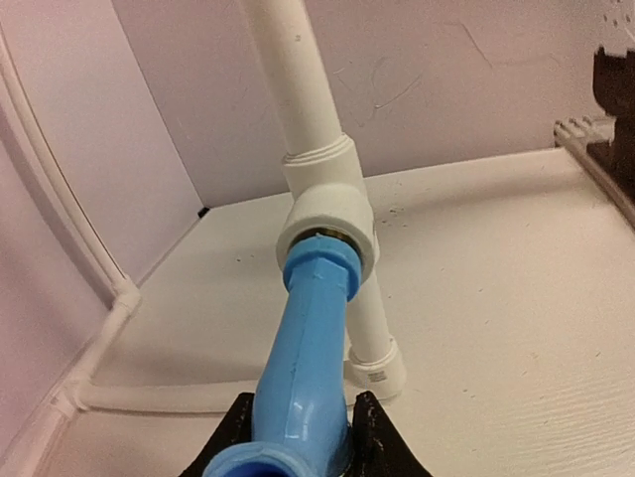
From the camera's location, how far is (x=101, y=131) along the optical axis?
1.719 ft

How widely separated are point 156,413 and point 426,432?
25.1cm

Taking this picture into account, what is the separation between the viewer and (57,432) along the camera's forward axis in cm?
27.5

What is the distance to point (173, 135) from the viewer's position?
2.234ft

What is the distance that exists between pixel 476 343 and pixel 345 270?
0.19m

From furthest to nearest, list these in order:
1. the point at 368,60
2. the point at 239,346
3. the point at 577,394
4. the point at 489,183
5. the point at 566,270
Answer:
the point at 368,60 → the point at 489,183 → the point at 239,346 → the point at 566,270 → the point at 577,394

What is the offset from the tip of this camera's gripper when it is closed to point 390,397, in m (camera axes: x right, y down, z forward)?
(0.060, 0.069, 0.130)

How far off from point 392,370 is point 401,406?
3.4 cm

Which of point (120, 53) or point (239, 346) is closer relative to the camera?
point (239, 346)

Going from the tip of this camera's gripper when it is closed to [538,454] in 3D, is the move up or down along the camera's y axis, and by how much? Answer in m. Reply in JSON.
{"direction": "down", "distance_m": 0.085}

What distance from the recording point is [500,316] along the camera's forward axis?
24.5 centimetres

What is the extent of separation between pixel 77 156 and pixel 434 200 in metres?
0.57

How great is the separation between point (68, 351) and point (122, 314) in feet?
0.39

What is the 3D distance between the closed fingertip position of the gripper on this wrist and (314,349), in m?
0.03

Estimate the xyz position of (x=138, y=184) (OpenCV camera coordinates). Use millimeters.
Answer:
(-333, -94, 599)

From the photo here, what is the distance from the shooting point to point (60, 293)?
0.43m

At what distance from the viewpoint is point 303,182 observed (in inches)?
5.67

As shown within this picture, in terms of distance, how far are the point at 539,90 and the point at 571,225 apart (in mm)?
269

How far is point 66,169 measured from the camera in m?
0.46

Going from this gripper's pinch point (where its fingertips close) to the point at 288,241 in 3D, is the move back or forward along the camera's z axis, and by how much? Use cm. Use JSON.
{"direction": "forward", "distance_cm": 3.1}

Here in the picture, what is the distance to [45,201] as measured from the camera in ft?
1.35

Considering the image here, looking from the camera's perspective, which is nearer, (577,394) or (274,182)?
(577,394)

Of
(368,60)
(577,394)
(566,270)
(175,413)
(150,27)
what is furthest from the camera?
(150,27)

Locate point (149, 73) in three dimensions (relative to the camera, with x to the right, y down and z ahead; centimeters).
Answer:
(-34.0, -33.8, 61.0)

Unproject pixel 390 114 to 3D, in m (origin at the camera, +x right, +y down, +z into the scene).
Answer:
(0.136, -0.196, 0.530)

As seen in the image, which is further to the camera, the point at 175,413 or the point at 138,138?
the point at 138,138

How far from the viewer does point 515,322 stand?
0.23m
